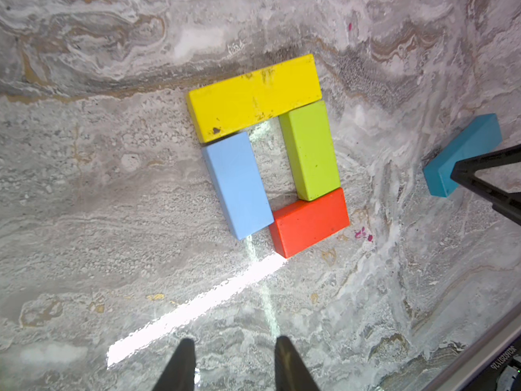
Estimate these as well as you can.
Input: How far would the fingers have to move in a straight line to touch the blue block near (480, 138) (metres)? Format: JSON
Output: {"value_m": 0.294}
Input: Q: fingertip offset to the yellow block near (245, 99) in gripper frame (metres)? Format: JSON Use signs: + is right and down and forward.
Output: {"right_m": 0.006, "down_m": -0.063, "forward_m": 0.112}
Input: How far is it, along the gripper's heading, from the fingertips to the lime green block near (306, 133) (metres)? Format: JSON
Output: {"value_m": 0.121}
